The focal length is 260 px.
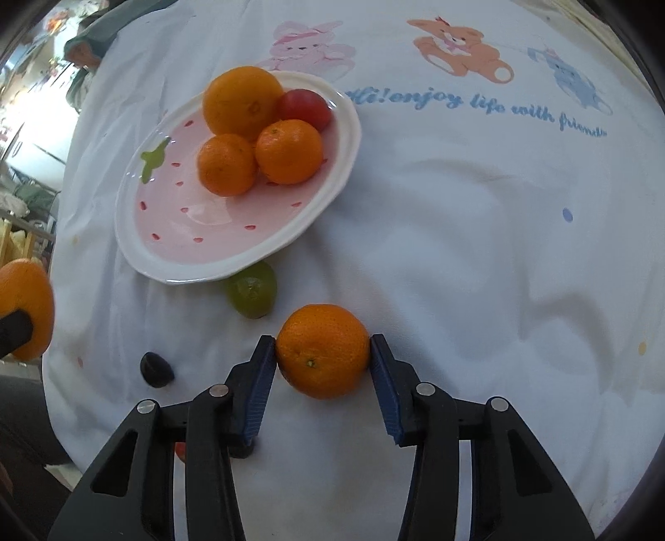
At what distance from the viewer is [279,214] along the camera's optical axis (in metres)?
0.153

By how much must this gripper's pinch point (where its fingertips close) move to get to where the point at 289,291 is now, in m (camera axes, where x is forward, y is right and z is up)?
(0.012, -0.019, 0.028)

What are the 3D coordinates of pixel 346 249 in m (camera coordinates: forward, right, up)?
(0.138, 0.013, 0.015)

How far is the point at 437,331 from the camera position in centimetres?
11.7

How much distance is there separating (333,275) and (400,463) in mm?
109

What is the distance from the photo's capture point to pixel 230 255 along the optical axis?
0.142 meters

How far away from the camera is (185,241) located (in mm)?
161

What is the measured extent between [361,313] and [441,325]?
42 millimetres

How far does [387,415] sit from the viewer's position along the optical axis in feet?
0.261

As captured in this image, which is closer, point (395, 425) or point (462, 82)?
point (395, 425)

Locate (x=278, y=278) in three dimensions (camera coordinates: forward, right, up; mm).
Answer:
(145, -25, -1)

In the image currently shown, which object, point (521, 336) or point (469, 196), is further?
point (469, 196)

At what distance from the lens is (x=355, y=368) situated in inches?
4.17

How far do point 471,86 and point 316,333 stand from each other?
224 mm

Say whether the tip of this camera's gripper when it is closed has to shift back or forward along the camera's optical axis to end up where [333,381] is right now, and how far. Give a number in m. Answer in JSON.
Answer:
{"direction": "back", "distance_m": 0.025}

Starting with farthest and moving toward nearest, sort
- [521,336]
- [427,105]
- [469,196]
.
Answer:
[427,105]
[469,196]
[521,336]

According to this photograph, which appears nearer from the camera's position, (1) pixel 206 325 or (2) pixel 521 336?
(2) pixel 521 336

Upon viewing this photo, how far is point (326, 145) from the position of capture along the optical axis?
151mm

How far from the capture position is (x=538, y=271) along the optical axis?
10.8 cm

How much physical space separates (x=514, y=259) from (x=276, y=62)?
27.9 centimetres

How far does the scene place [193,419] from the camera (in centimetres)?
6.2

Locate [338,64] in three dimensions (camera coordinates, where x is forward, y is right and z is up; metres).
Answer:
(0.175, 0.015, 0.195)

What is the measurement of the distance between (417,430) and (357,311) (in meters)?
0.073

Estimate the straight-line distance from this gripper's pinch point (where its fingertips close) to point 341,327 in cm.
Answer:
2.6

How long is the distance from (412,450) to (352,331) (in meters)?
0.074

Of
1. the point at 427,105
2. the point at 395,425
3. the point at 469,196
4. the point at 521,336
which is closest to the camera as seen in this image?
the point at 395,425

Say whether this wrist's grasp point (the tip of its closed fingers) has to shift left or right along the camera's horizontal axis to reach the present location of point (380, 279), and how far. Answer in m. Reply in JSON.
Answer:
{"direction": "right", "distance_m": 0.028}
